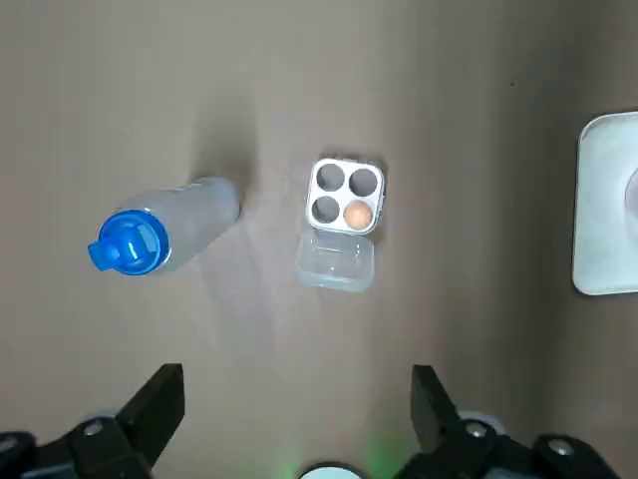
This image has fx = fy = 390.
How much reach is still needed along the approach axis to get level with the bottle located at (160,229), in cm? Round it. 22 centimeters
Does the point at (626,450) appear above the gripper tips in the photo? nope
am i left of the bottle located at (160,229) nope
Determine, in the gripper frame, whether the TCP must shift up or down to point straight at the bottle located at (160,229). up
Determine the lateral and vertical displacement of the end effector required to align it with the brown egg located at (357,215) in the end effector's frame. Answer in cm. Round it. right: 5 centimeters, then up: 4 centimeters
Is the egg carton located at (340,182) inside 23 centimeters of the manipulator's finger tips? nope
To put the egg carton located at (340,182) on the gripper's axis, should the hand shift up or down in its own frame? up
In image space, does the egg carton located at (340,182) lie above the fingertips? yep
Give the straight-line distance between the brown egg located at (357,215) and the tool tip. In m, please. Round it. 0.40 meters
